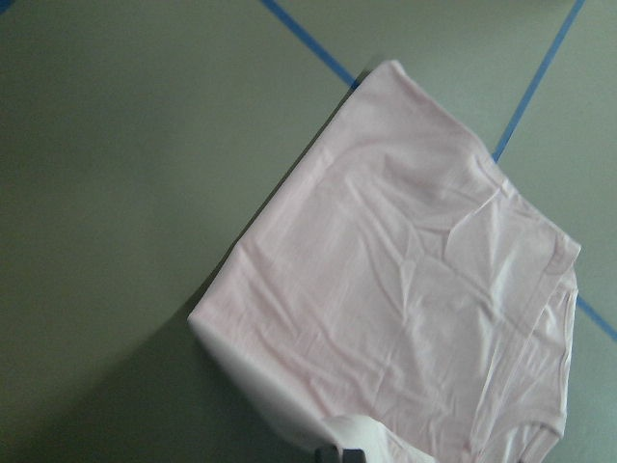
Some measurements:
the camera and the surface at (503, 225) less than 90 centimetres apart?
yes
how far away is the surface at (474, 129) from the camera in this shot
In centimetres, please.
~46.4 centimetres
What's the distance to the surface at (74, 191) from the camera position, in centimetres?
~32.0 centimetres
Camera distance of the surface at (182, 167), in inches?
~13.8 inches
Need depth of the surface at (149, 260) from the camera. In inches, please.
~13.2 inches
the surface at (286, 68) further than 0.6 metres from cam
no
